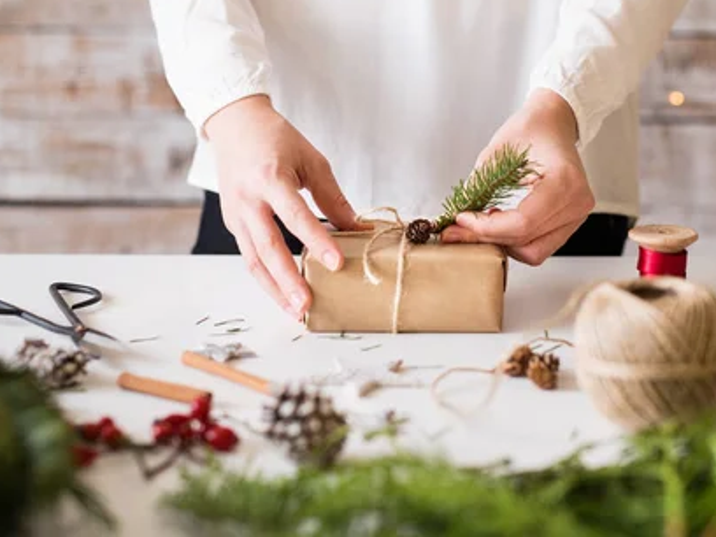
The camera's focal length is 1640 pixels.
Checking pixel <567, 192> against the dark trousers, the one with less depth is pixel <567, 192>.
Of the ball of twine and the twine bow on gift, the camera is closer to the ball of twine.
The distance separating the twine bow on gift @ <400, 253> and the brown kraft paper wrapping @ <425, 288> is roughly 0.03 meters.
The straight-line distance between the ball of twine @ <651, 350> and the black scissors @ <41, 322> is 0.46 meters.
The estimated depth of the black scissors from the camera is 1.20 meters.
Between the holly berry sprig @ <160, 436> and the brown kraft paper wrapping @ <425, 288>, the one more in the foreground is the holly berry sprig.
